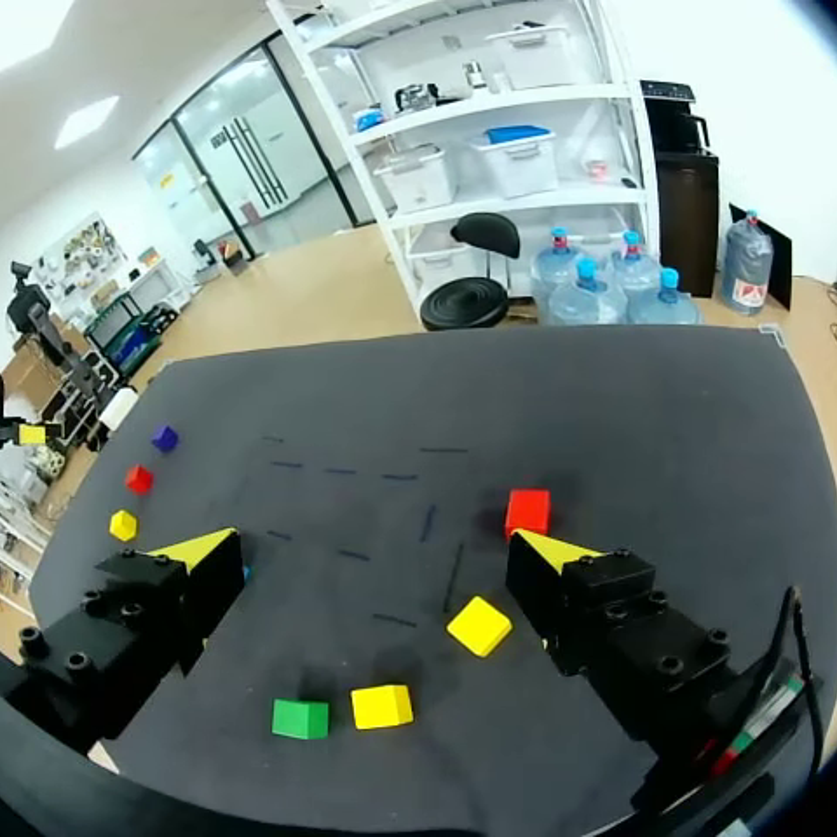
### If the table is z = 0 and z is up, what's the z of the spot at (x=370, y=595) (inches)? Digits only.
0.0

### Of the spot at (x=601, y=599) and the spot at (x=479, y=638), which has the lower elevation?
spot at (x=479, y=638)

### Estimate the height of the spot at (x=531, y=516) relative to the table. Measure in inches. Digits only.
1.1

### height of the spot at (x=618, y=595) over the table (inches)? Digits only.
7.3

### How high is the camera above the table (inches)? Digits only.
10.7

